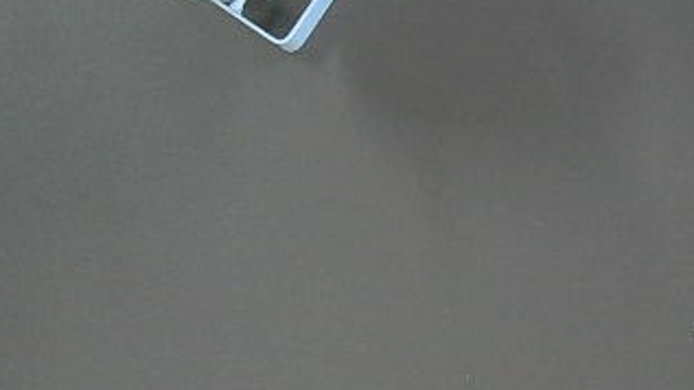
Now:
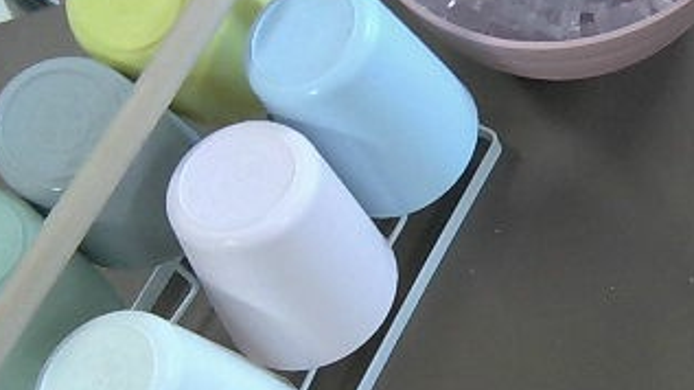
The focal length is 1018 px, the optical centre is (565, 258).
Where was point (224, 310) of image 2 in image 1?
out of view
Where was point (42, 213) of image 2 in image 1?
out of view
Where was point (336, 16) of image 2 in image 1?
out of view
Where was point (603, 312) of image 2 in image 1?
out of view
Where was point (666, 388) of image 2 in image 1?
out of view
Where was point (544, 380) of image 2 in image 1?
out of view
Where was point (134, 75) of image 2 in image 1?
out of view
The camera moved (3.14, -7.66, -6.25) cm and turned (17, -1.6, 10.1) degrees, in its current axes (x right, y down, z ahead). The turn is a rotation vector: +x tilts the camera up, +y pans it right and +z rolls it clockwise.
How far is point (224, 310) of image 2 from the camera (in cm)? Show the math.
Match in image 1: out of view, so can't triangulate
Estimated depth ≈ 38.6 cm
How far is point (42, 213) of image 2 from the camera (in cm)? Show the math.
Match in image 1: out of view, so can't triangulate
Estimated depth ≈ 38.5 cm
